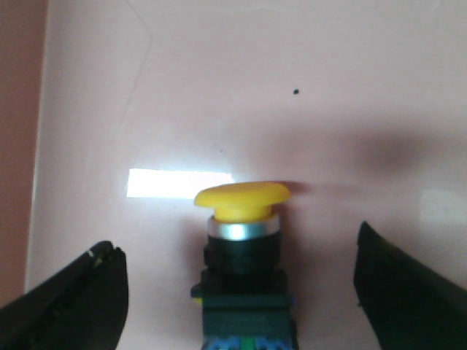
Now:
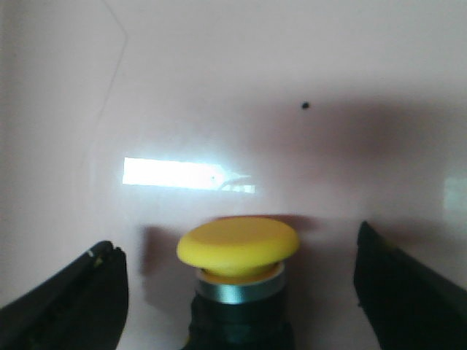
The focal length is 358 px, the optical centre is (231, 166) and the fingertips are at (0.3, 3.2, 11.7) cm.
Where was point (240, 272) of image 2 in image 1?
[244, 215]
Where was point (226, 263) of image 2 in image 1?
[232, 207]
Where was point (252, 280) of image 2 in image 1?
[254, 221]
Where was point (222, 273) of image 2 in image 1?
[229, 217]
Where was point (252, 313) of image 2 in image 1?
[254, 248]
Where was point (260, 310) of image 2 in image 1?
[259, 246]
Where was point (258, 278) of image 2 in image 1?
[259, 220]
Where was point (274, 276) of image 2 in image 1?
[271, 220]
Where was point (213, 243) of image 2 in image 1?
[222, 192]
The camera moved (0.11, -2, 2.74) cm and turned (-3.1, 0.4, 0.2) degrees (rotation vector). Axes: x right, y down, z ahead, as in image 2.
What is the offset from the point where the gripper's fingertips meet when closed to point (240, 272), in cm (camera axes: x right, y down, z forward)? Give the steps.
Match in image 1: (244, 215)
Lens distortion: small
Corrected for the turn = (244, 215) rotated by (3.1, -0.4, -0.2) degrees = (242, 195)
Parallax in y = 195 − 272 = -77 px
Pixels from centre = 195 − 166 = 29 px
Depth = (focal length × move down − pixels from centre × move ahead) ÷ parallax = (358 × (-2) − 29 × 2.74) ÷ (-77) = (-716 − 79.46) ÷ (-77) = -795.46 ÷ (-77) = 10.3 cm
Right of the camera = (x − centre x) × depth ÷ focal length = (240 − 231) × 10.3 ÷ 358 = 0.3 cm
Down from the camera = (y − centre y) × depth ÷ focal length = (272 − 166) × 10.3 ÷ 358 = 3.0 cm
From the fingertips = (right, down, depth) − fingertips = (0.3, 3.0, 10.3) − (0.3, 3.2, 11.7) = (0.0, -0.2, -1.4) cm
Between the fingers? yes
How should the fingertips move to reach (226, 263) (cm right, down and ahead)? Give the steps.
Match in image 1: (232, 207)
Lens distortion: small
Corrected for the turn = (232, 207) rotated by (3.1, -0.4, -0.2) degrees = (230, 187)
Parallax in y = 187 − 263 = -76 px
Pixels from centre = 187 − 166 = 21 px
Depth = (focal length × move down − pixels from centre × move ahead) ÷ parallax = (358 × (-2) − 21 × 2.74) ÷ (-76) = (-716 − 57.54) ÷ (-76) = -773.54 ÷ (-76) = 10.2 cm
Right of the camera = (x − centre x) × depth ÷ focal length = (226 − 231) × 10.2 ÷ 358 = -0.1 cm
Down from the camera = (y − centre y) × depth ÷ focal length = (263 − 166) × 10.2 ÷ 358 = 2.8 cm
From the fingertips = (right, down, depth) − fingertips = (-0.1, 2.8, 10.2) − (0.3, 3.2, 11.7) = (-0.4, -0.4, -1.5) cm
Between the fingers? yes
